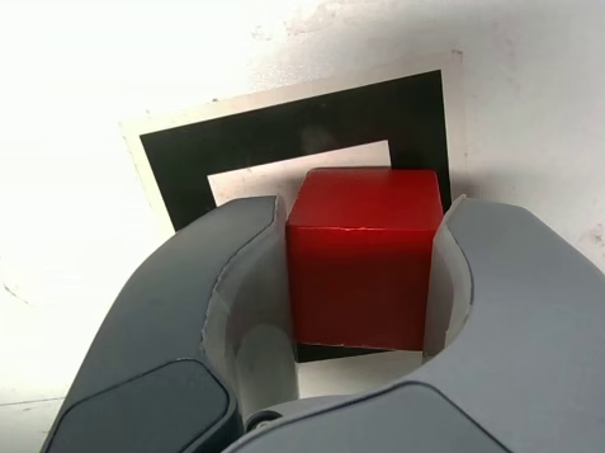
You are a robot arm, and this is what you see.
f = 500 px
line length the red cube @ <362, 258> to pixel <515, 307>: 4.9 cm
line length pixel <50, 76> to pixel <258, 34>: 6.8 cm
line length pixel <37, 406> to pixel <255, 119>: 17.7 cm
